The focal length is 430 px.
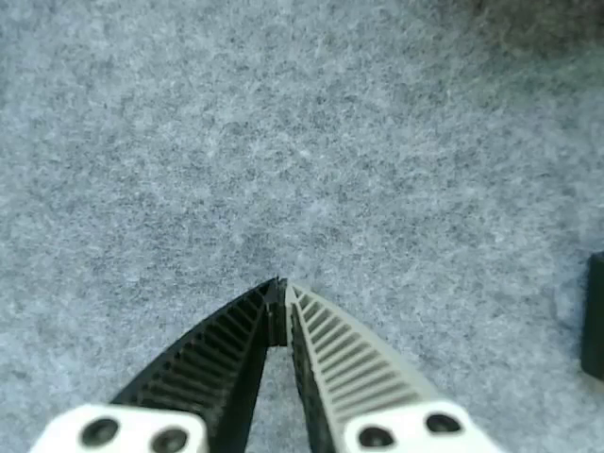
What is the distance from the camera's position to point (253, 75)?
12.3 cm

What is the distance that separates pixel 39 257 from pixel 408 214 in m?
0.116

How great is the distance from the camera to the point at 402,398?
8.0 cm

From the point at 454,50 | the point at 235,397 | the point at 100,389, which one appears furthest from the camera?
the point at 100,389

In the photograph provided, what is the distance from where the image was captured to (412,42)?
0.119 metres

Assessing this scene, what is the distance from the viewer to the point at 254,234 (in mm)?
130

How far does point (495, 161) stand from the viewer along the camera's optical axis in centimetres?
12.2

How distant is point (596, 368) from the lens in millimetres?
116

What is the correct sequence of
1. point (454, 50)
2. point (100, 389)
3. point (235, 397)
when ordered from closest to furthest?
1. point (235, 397)
2. point (454, 50)
3. point (100, 389)

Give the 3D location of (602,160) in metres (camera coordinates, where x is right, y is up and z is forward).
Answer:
(0.085, 0.018, 0.120)

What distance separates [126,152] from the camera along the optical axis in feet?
0.425

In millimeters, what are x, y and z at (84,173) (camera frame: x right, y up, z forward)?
(-67, 16, 131)

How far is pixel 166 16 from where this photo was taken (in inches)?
4.87

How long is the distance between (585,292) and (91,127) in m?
0.155

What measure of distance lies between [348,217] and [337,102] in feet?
0.110

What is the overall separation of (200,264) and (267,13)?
7.6 cm

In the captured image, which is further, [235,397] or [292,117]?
[292,117]

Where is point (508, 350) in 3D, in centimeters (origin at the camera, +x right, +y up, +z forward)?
(6.2, -3.8, 12.9)

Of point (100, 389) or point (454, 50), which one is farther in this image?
point (100, 389)

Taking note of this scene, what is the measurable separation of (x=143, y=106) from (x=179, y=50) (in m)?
0.019

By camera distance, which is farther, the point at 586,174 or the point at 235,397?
the point at 586,174

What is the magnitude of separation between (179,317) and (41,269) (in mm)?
47

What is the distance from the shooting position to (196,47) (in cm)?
12.4
